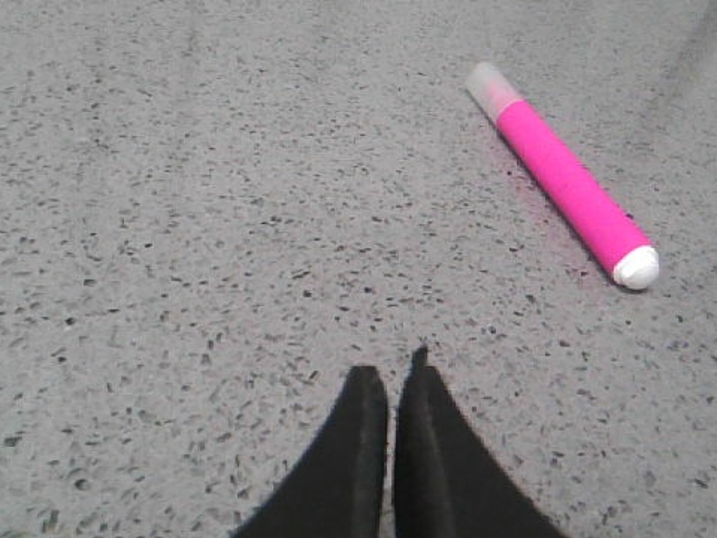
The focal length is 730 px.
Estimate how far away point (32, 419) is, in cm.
15.1
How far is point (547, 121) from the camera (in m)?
0.320
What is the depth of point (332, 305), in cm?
19.7
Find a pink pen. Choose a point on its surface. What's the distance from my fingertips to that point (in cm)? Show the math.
Where the fingertips would meet: at (394, 419), depth: about 11.6 cm
Pink pen: at (562, 175), depth: about 26.0 cm
Ahead = object depth - fingertip depth = 26.0 - 11.6 = 14.4 cm
Right of the fingertips: about 5.9 cm
Down from the fingertips: about -4.5 cm
Distance = sqrt(ahead^2 + right^2 + down^2) = sqrt(14.4^2 + 5.9^2 + (-4.5)^2) = 16.2 cm
